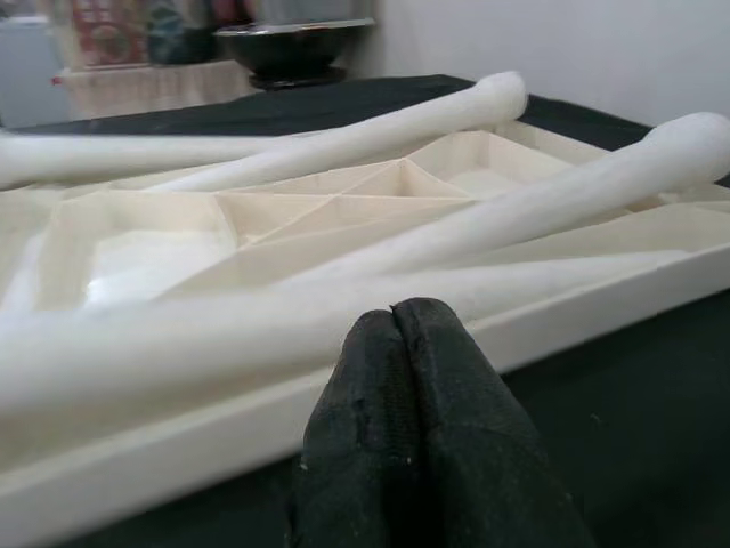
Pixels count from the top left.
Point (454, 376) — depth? 70 millimetres
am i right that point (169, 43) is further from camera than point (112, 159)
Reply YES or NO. YES
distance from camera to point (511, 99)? 421 millimetres
